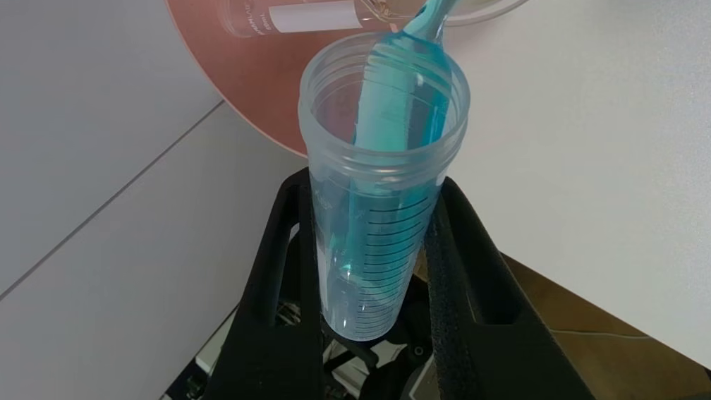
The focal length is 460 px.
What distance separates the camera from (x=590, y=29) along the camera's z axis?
0.211 metres

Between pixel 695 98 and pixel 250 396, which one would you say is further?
pixel 695 98

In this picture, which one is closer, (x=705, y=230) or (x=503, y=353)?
(x=503, y=353)

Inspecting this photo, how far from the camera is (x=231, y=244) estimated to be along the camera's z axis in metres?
0.565

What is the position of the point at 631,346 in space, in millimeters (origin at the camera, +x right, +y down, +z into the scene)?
(1144, 607, 1938)

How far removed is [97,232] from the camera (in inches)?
14.18

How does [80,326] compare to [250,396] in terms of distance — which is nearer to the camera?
[250,396]

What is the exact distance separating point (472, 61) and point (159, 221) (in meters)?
0.319

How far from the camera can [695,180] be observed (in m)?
0.234

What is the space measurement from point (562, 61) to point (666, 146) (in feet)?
0.215

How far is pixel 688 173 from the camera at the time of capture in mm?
234

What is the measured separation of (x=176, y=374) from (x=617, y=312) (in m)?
0.516

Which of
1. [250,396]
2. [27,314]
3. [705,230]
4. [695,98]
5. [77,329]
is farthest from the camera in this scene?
[77,329]

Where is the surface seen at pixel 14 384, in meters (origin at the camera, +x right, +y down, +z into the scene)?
(-0.276, 0.149, 0.350)

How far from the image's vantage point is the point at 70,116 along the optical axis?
29.1 centimetres

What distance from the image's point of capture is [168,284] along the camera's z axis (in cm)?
48.2

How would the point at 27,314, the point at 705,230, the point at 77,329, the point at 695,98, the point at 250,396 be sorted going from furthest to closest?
the point at 77,329 > the point at 27,314 > the point at 705,230 > the point at 695,98 > the point at 250,396

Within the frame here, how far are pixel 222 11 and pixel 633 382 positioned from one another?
2.446 metres

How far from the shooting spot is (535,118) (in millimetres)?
263

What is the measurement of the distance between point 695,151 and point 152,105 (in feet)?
1.146

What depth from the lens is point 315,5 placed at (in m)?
0.219

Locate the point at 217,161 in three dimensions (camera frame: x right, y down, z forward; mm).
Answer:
(-143, -40, 463)

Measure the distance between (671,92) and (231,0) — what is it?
0.743 feet
